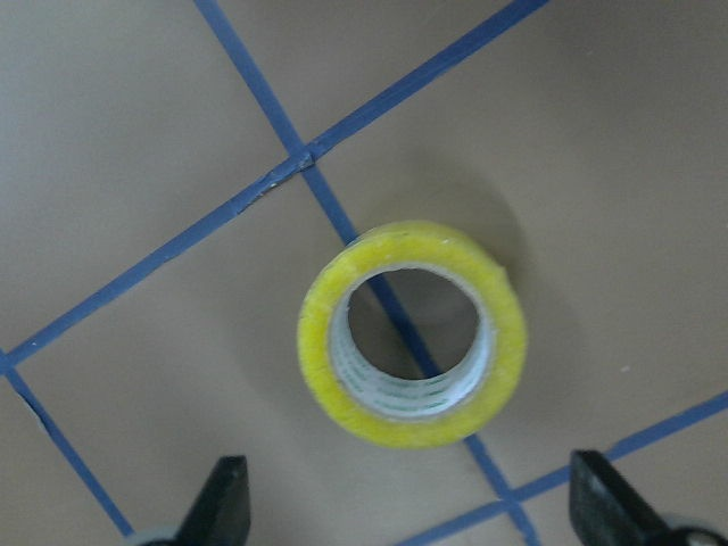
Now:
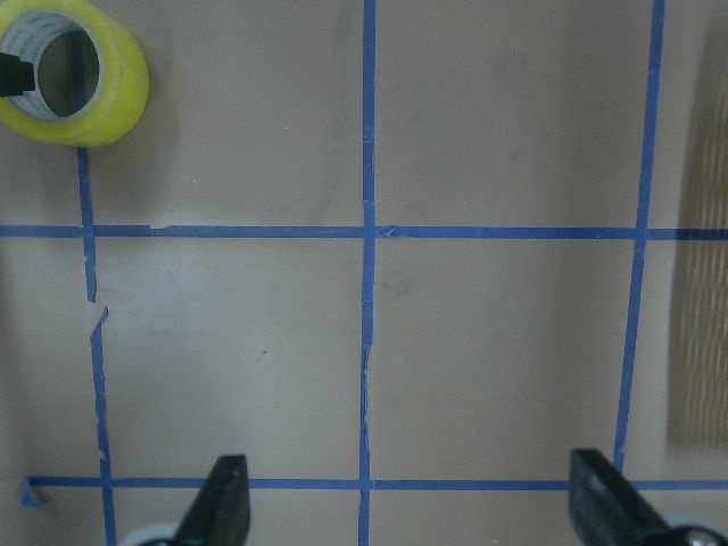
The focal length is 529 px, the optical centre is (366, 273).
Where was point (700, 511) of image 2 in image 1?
out of view
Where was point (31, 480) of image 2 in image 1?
out of view
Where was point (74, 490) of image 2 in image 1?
out of view
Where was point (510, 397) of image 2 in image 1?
out of view
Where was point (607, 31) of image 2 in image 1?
out of view
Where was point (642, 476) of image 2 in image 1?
out of view
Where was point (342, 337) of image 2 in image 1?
hidden
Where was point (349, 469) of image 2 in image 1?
out of view
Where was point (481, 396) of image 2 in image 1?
out of view
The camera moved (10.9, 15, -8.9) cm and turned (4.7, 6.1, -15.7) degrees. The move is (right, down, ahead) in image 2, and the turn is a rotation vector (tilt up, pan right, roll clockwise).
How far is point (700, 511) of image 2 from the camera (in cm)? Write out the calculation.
Match in image 1: out of view, so can't triangulate
Estimated depth ≈ 50.9 cm
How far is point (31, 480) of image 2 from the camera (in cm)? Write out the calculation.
Match in image 1: out of view, so can't triangulate
Estimated depth ≈ 50.5 cm
